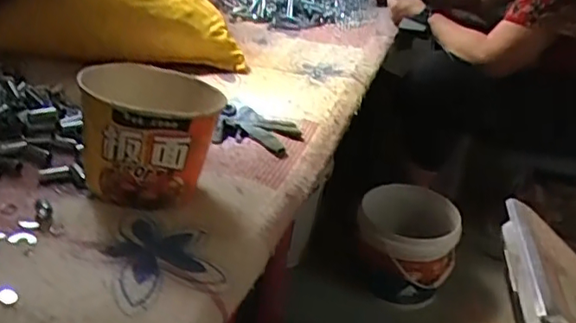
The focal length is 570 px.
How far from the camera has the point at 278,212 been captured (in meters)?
0.60

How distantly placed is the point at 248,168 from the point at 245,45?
0.50m

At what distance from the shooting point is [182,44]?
95.0 cm

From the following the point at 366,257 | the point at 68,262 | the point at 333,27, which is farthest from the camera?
the point at 333,27

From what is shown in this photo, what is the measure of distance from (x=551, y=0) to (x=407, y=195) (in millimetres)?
467

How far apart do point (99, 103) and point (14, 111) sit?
0.24 meters

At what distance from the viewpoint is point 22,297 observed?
40.1cm

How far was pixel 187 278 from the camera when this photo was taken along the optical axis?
471mm

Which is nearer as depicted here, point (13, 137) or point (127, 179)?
point (127, 179)

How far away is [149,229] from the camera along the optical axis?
1.700ft

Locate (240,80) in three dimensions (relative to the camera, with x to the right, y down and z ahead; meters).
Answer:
(-0.077, -0.132, 0.930)

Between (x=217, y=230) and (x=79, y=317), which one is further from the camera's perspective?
(x=217, y=230)

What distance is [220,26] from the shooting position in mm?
961

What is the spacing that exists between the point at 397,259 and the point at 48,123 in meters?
0.70

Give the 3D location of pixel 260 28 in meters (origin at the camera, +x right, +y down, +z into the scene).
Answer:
(-0.059, -0.291, 1.246)

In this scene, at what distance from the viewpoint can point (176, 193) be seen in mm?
563

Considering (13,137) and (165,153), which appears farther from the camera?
(13,137)

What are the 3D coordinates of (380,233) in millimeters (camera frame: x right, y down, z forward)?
(183, 143, 1133)

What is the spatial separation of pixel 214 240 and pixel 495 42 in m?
0.84

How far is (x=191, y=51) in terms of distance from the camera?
0.96 metres

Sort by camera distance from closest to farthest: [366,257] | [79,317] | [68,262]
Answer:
[79,317], [68,262], [366,257]

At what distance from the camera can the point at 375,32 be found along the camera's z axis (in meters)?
1.20

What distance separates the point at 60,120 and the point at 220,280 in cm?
35.8
